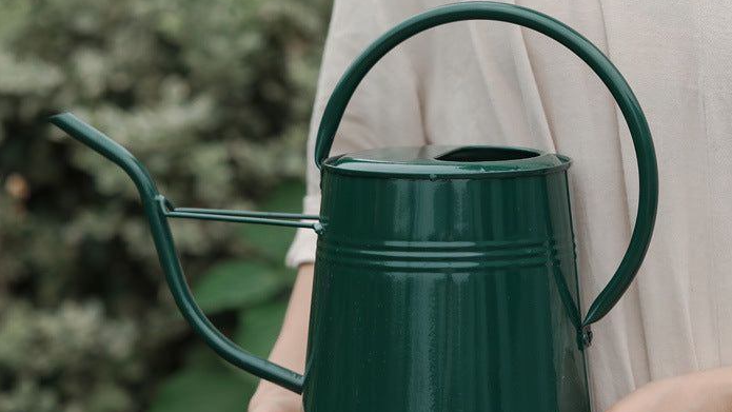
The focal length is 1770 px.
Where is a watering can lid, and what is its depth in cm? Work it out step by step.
Location: (447, 161)
Endpoints: (322, 163), (569, 161)
Apparent size = √((569 - 322)² + (163 - 161)²) = 247 px
True size ≈ 14.1 cm
Depth = focal length · true size / apparent size = 1770 · 14.1 / 247 = 101.0 cm
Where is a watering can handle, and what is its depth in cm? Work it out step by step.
Location: (584, 55)
Endpoints: (391, 30), (656, 197)
Apparent size = √((656 - 391)² + (197 - 30)²) = 313 px
True size ≈ 17.7 cm
Depth = focal length · true size / apparent size = 1770 · 17.7 / 313 = 100.1 cm
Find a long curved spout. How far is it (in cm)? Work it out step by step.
Location: (172, 256)
Endpoints: (71, 113), (294, 391)
Apparent size = √((294 - 71)² + (391 - 113)²) = 356 px
True size ≈ 21.6 cm
Depth = focal length · true size / apparent size = 1770 · 21.6 / 356 = 107.4 cm
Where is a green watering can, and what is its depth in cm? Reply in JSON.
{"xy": [431, 301], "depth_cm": 99.2}
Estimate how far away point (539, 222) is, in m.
1.008
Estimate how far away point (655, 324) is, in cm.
110.7
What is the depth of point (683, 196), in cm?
109.7
